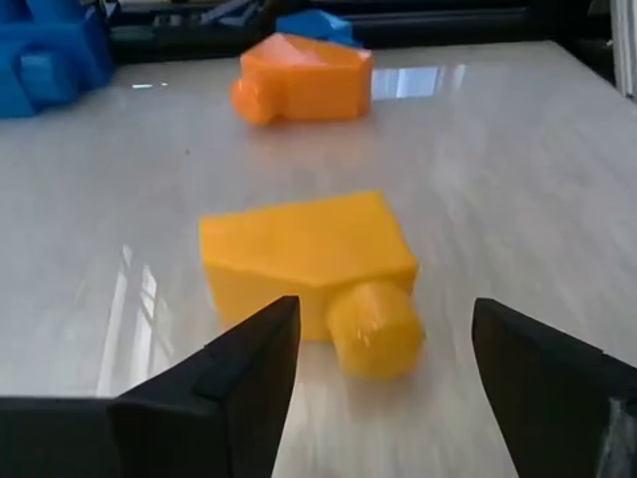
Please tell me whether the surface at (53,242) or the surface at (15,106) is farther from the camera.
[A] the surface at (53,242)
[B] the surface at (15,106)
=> B
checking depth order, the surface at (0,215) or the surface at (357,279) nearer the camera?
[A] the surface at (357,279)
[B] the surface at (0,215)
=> A
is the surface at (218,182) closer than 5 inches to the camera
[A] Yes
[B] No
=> B
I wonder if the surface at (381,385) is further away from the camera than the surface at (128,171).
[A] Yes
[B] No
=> B
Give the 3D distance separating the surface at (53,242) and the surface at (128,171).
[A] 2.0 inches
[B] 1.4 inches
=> A
